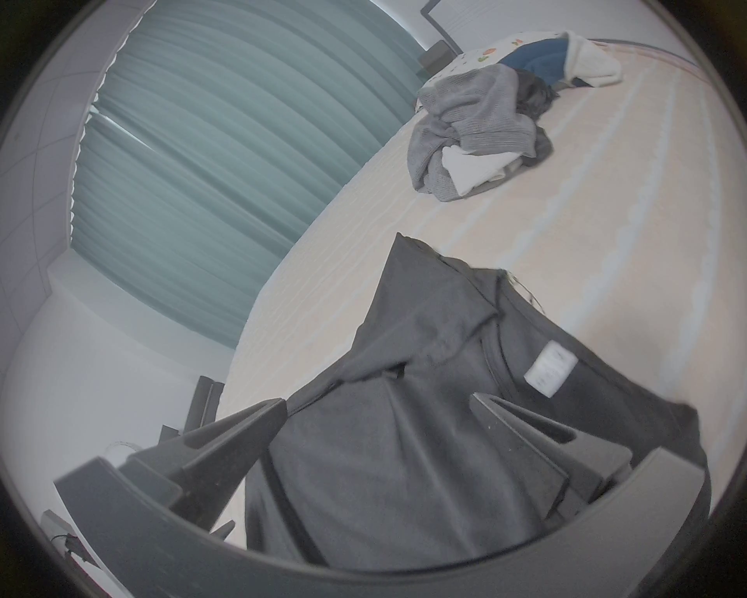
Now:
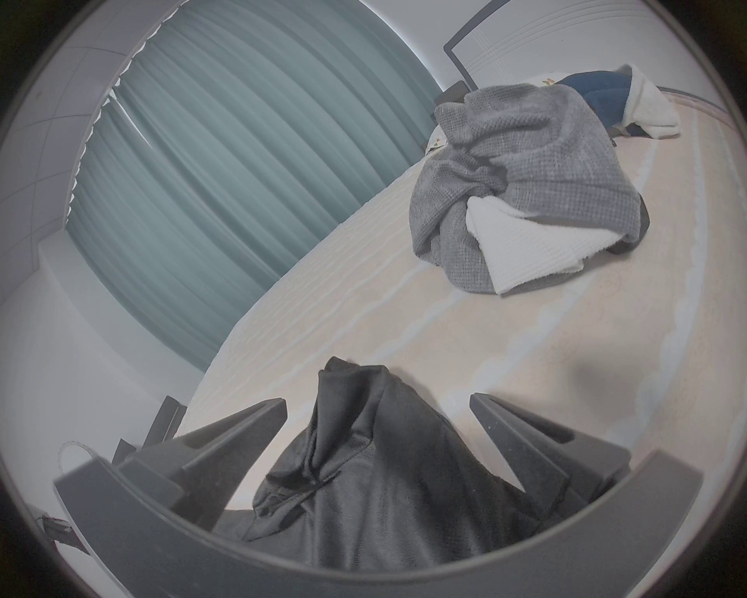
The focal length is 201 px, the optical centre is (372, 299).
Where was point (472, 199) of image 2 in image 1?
[444, 148]
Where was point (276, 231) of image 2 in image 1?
[283, 201]
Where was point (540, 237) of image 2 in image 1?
[477, 162]
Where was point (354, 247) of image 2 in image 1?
[365, 198]
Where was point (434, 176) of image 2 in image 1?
[420, 136]
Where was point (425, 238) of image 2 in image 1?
[419, 177]
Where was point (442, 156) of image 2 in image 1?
[425, 122]
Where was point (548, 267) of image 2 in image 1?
[483, 176]
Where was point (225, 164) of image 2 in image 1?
[224, 147]
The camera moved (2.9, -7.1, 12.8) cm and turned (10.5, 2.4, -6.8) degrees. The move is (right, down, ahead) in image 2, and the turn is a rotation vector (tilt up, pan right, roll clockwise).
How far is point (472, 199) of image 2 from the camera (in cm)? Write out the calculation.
Match in image 1: (444, 148)
Lens distortion: too large to triangulate
Depth by eye ≈ 15.8 cm
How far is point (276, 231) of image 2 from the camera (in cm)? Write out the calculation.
Match in image 1: (283, 201)
Lens distortion: too large to triangulate
Depth by eye ≈ 124.1 cm
